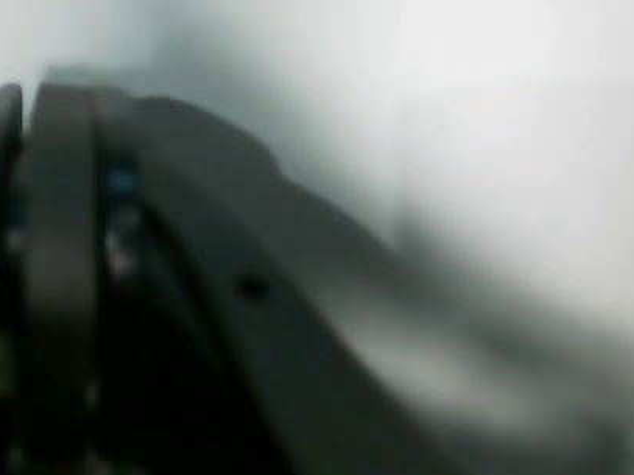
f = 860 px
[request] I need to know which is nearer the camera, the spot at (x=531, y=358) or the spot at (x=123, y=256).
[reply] spot at (x=123, y=256)
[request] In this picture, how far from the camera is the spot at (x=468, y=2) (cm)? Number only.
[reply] 13.0
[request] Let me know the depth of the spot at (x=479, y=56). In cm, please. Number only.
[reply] 13.2
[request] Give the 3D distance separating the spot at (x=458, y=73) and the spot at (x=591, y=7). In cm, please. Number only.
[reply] 1.8
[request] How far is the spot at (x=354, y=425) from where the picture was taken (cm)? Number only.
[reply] 7.1
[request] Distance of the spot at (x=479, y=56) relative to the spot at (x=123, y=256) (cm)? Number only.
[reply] 6.5
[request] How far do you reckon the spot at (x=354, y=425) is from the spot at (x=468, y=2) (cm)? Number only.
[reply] 7.8
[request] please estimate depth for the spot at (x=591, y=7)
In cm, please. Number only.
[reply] 13.0
